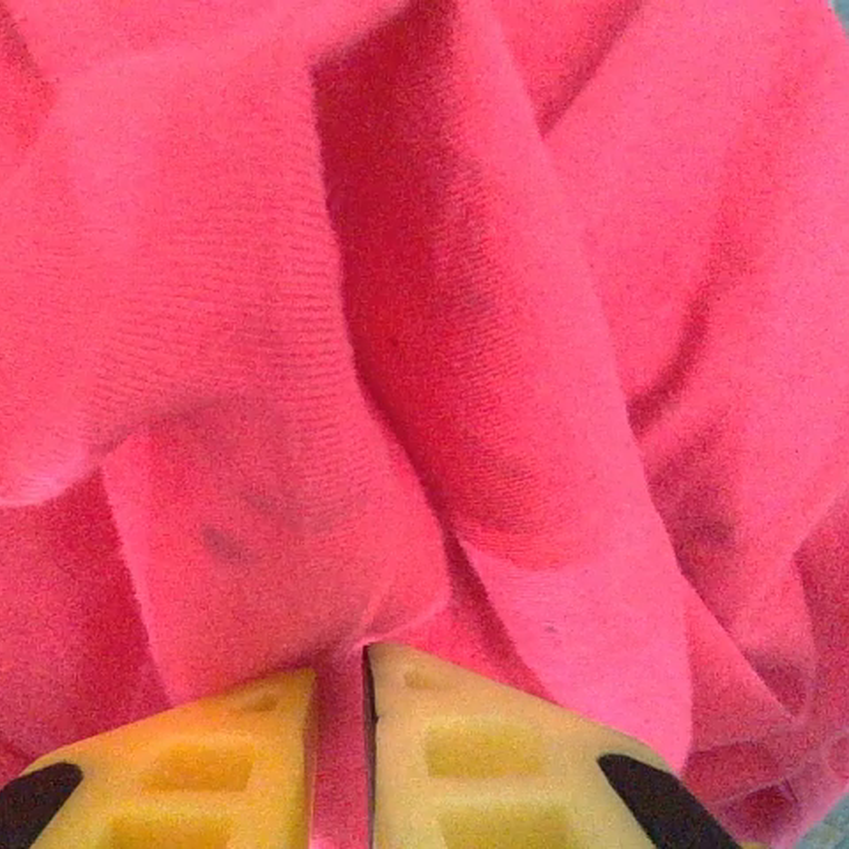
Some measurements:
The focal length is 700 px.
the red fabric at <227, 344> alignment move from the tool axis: 1 cm to the left; 5 cm up
